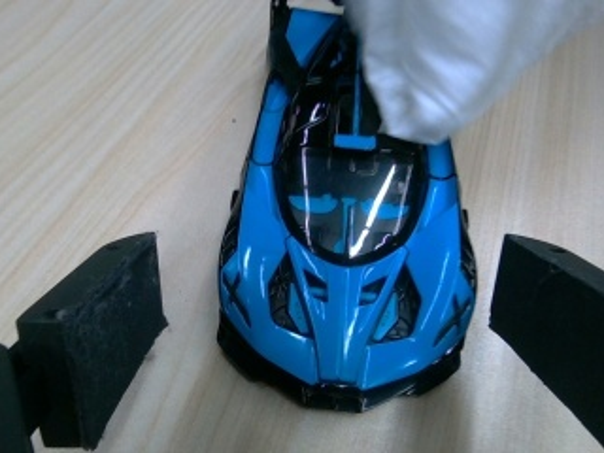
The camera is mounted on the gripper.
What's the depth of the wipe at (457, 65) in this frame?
10.3 centimetres
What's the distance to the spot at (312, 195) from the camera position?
11.5 centimetres
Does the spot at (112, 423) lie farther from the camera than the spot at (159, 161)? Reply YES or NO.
NO
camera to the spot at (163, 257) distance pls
13.5 centimetres
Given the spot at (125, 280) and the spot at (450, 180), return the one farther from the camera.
The spot at (450, 180)
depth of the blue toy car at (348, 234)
11.0 centimetres
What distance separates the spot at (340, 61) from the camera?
11.3 centimetres
